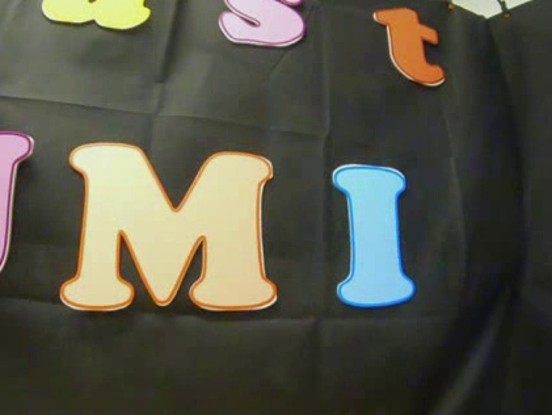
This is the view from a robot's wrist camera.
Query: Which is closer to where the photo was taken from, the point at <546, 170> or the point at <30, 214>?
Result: I'd say the point at <30, 214>.
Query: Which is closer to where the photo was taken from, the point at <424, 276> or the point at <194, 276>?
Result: I'd say the point at <194, 276>.
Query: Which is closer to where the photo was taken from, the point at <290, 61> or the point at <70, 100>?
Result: I'd say the point at <70, 100>.
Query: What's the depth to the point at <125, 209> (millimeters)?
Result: About 622 mm from the camera.
